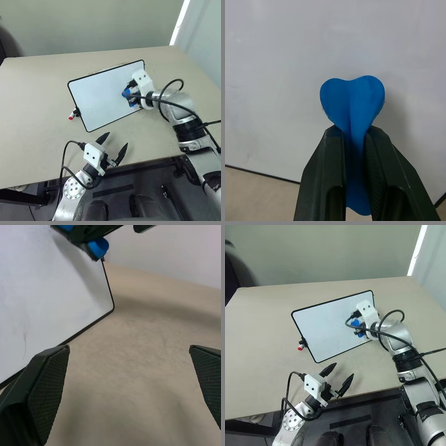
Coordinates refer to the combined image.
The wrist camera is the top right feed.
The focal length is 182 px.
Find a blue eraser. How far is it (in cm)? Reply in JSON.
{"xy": [354, 104], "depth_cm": 9.1}
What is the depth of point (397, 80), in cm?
11.2
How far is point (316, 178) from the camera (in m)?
0.061
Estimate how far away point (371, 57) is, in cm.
10.8
